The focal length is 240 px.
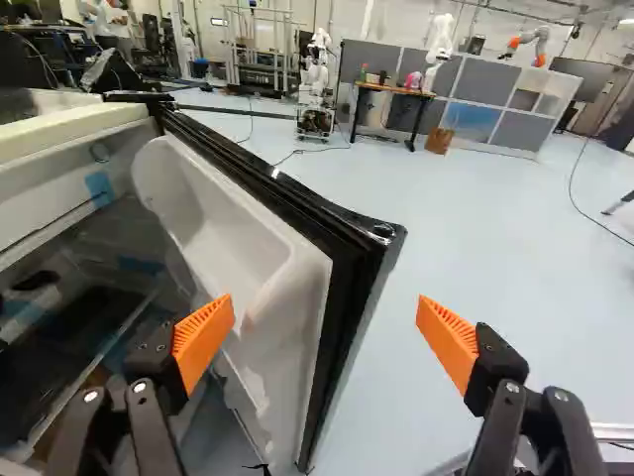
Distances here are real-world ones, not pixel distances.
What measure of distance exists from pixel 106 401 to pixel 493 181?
3.502 m

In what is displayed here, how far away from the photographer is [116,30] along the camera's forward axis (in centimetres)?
396.7

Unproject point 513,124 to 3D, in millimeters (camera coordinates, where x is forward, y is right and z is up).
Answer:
(3498, 2817, 1883)

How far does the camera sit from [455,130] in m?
3.584

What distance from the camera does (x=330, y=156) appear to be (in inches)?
110.72

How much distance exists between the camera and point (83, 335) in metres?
0.521

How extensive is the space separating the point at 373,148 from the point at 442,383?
3071 millimetres

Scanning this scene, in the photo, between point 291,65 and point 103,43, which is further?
point 291,65

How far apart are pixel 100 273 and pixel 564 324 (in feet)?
6.487

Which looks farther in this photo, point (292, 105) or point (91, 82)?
point (292, 105)

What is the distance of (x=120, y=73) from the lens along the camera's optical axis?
3.671 meters

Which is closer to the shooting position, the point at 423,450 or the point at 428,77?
the point at 423,450

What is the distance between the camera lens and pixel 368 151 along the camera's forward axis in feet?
10.316

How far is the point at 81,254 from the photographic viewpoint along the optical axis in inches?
23.00

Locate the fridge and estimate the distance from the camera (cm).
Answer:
(74,288), 58.8 cm

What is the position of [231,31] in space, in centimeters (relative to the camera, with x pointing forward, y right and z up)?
(505.0, -209.7, 478.0)

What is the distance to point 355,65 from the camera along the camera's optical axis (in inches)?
121.96

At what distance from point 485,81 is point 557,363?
3.753 metres
